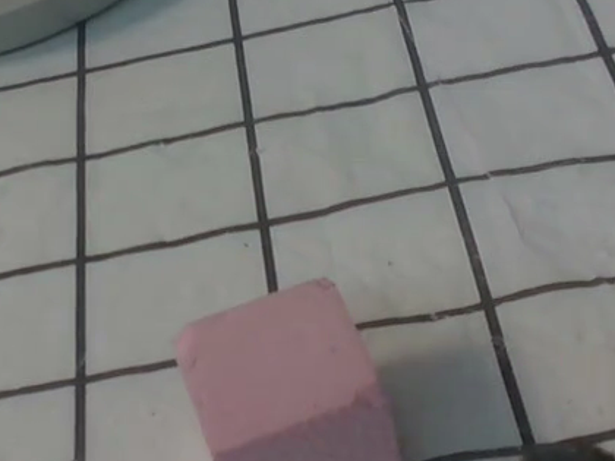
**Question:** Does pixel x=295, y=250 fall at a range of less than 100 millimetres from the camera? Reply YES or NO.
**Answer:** NO

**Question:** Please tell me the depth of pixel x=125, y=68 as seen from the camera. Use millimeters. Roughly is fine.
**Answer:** ~393 millimetres

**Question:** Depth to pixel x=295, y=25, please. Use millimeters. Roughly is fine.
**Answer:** ~394 millimetres

